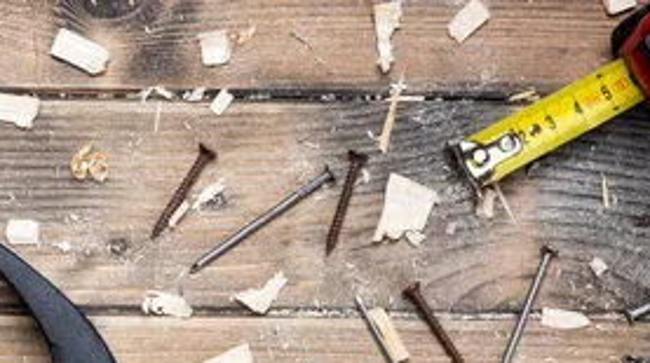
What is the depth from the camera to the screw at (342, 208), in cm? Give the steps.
Edge pixels: (356, 149), (328, 256)
Actual span across the view ~ 3.5 cm
Span in the image = sqrt((356 - 328)**2 + (256 - 149)**2) = 111 px
Focal length ~ 2490 px
Depth = focal length * actual span / span in the image = 2490 * 3.5 / 111 = 78.5 cm
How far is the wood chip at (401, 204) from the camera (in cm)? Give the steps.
Edge pixels: (396, 173), (377, 243)
Actual span across the view ~ 2.3 cm
Span in the image = sqrt((396 - 377)**2 + (243 - 173)**2) = 73 px
Depth = focal length * actual span / span in the image = 2490 * 2.3 / 73 = 78.5 cm
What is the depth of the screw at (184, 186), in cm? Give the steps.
Edge pixels: (206, 144), (153, 239)
Actual span across the view ~ 3.5 cm
Span in the image = sqrt((206 - 153)**2 + (239 - 144)**2) = 109 px
Depth = focal length * actual span / span in the image = 2490 * 3.5 / 109 = 80.0 cm
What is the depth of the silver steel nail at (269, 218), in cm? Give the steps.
Edge pixels: (190, 274), (334, 171)
Actual span across the view ~ 5.6 cm
Span in the image = sqrt((334 - 190)**2 + (274 - 171)**2) = 177 px
Depth = focal length * actual span / span in the image = 2490 * 5.6 / 177 = 78.8 cm
